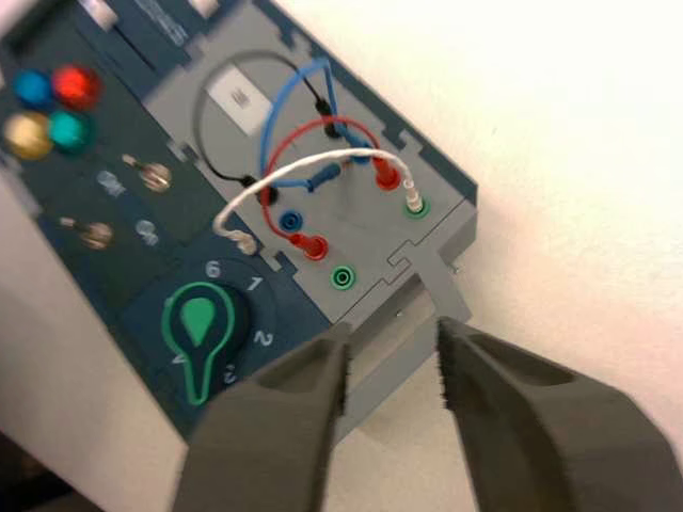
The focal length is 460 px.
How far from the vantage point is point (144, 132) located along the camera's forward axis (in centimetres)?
30.7

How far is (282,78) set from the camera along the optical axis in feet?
0.943

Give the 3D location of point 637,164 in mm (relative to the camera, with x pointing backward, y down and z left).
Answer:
(-300, -63, -203)

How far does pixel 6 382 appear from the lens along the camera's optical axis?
41.3 cm

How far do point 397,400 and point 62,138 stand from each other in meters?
0.289

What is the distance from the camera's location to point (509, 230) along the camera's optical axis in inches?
12.41

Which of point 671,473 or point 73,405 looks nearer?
point 671,473

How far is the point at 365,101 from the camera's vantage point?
0.884 feet

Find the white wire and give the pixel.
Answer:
(317, 161)

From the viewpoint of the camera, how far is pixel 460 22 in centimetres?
34.6

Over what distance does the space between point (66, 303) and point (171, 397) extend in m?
0.199

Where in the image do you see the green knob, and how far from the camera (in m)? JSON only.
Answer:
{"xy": [200, 326], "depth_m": 0.248}

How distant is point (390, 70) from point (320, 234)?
0.564ft

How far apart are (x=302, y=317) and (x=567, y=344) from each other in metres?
0.178

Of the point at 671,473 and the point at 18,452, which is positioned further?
the point at 18,452

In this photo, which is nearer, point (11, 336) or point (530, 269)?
point (530, 269)

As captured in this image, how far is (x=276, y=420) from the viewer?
0.076 metres

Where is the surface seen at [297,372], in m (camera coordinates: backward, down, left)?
(-0.095, 0.024, 0.009)

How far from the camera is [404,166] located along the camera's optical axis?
0.770 ft
